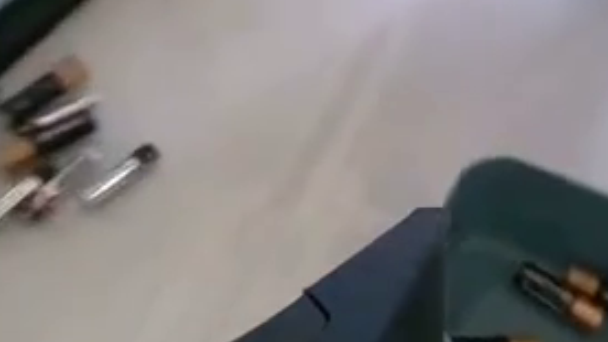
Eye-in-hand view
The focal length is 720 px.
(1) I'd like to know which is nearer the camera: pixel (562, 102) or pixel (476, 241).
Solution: Pixel (476, 241) is nearer.
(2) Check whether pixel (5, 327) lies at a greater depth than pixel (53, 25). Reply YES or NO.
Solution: NO
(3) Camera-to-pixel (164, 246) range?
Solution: 37.0 centimeters, roughly.
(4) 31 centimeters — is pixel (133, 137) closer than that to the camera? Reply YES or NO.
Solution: NO
